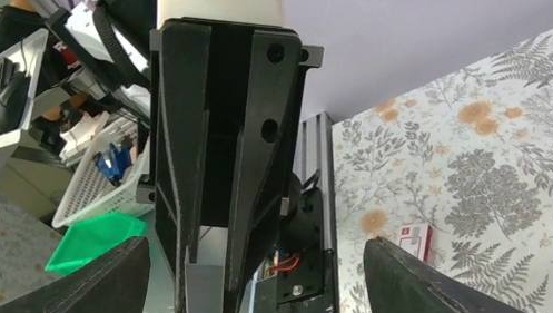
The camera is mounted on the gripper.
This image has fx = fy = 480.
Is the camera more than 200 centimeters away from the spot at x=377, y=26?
no
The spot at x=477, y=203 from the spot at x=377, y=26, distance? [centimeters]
35.7 centimeters
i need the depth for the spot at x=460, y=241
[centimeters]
56.7 centimeters
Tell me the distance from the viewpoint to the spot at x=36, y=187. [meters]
2.480 meters
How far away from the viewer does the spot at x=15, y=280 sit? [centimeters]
210.5 centimeters
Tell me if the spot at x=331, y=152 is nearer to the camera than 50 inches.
yes
